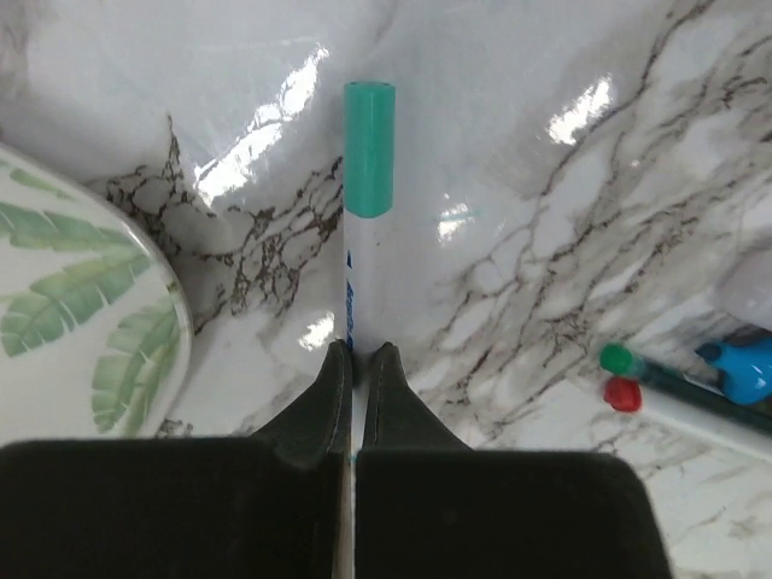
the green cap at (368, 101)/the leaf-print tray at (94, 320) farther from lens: The leaf-print tray
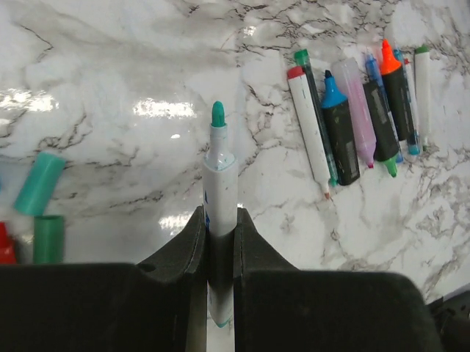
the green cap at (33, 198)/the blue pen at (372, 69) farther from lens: The blue pen
